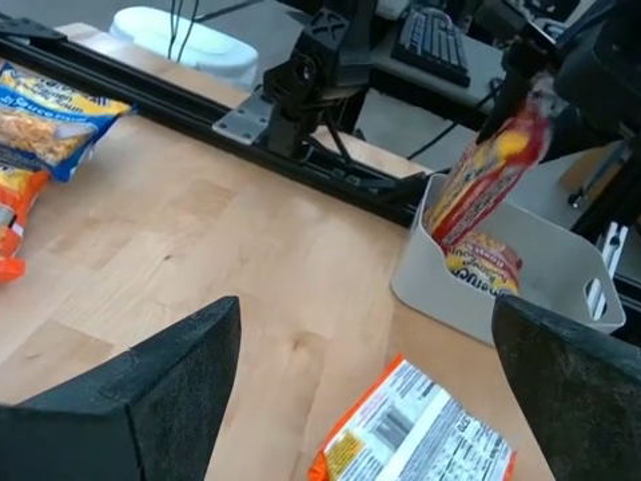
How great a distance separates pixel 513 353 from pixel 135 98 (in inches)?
20.62

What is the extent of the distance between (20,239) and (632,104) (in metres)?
0.420

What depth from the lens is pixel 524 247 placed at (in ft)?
1.556

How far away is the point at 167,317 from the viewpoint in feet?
1.047

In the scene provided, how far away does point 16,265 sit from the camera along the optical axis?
0.285 m

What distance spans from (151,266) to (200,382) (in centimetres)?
29.3

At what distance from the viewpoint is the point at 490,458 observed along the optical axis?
0.913 ft

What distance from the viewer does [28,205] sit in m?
0.338

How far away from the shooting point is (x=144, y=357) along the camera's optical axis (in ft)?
0.237

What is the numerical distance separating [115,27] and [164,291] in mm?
1221

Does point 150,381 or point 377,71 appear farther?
point 377,71

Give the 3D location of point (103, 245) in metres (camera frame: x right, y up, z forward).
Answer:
(-0.175, -0.004, 0.351)

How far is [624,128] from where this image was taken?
30.2cm

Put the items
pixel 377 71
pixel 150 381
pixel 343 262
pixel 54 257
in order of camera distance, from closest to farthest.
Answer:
pixel 150 381 < pixel 54 257 < pixel 343 262 < pixel 377 71

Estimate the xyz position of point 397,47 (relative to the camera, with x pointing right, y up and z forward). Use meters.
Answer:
(0.143, 0.359, 0.804)

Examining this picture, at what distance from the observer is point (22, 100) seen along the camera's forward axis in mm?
380

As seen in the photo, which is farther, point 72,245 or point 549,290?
point 549,290

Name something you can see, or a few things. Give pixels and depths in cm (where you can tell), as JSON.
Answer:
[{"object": "light grey bin", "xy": [525, 289]}, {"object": "red-and-yellow packet", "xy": [494, 169], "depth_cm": 34.7}]
